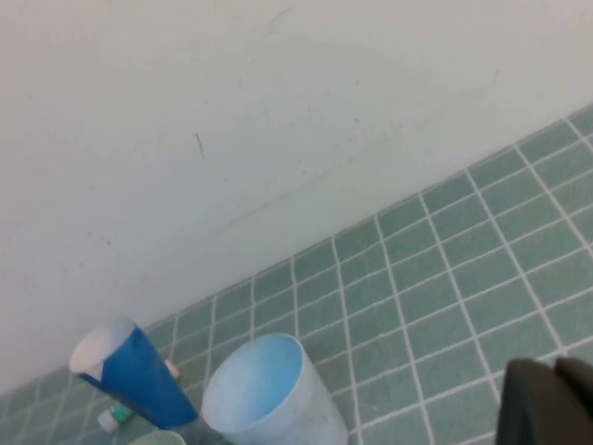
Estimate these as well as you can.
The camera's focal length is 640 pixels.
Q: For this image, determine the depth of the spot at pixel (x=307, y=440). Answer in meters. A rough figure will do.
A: 0.40 meters, roughly.
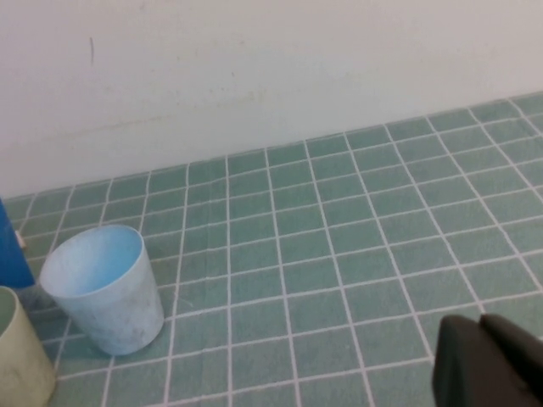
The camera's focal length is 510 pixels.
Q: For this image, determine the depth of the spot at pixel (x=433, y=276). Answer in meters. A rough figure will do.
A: 0.41 meters, roughly.
